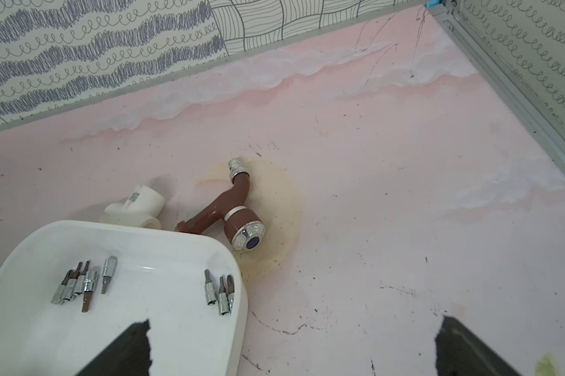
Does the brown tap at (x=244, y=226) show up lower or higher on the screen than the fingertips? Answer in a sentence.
In the camera image, the brown tap at (x=244, y=226) appears higher than the fingertips.
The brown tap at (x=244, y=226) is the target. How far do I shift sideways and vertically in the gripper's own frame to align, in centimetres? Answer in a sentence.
Aligning the claw with the brown tap at (x=244, y=226) in the gripper's own frame takes 4.7 centimetres to the left and 9.9 centimetres down.
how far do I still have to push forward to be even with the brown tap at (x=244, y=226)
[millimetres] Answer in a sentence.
The remaining forward travel before the fingers are even with the brown tap at (x=244, y=226) is 180 millimetres.
